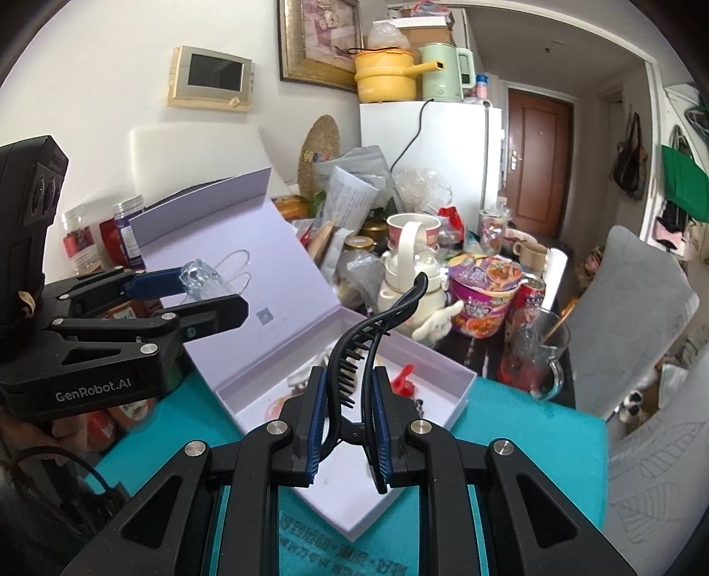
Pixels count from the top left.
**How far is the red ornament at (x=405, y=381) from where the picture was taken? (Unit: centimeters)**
About 32.5 cm

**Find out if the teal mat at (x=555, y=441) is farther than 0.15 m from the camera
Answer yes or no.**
Yes

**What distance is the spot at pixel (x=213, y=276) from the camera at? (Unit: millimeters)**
About 152 mm

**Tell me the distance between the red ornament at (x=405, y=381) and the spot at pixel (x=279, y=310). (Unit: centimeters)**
About 18.9 cm

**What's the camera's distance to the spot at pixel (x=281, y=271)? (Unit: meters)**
About 0.378 m

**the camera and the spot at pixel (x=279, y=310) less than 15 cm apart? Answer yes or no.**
No

